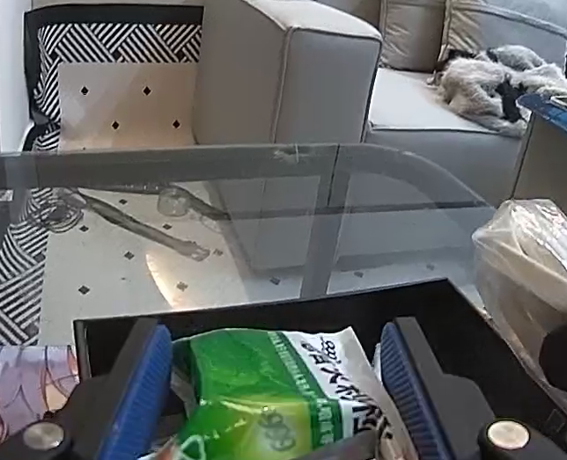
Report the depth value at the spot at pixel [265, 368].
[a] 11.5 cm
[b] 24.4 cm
a
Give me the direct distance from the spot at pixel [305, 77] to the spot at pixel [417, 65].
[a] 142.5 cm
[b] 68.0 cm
b
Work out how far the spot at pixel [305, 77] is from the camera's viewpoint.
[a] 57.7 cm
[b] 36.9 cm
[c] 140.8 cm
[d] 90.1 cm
d
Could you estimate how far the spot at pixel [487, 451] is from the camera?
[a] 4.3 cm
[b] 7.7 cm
b
